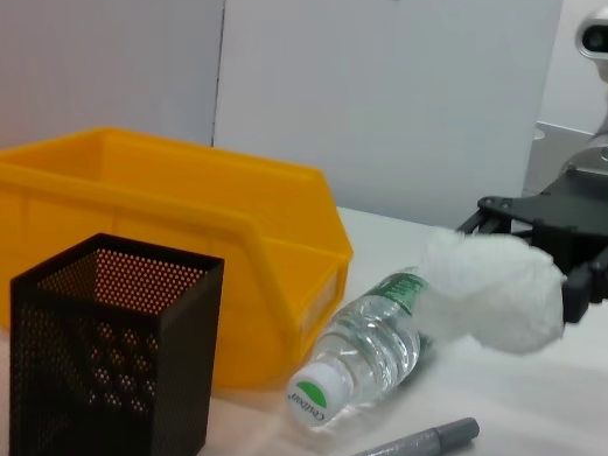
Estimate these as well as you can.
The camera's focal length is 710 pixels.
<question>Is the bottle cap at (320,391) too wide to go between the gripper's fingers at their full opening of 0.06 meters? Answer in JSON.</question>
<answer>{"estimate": false}</answer>
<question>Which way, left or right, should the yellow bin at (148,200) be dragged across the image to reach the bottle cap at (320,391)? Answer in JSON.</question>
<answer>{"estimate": "right"}</answer>
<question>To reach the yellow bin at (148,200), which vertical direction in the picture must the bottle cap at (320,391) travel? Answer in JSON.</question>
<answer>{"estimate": "up"}</answer>
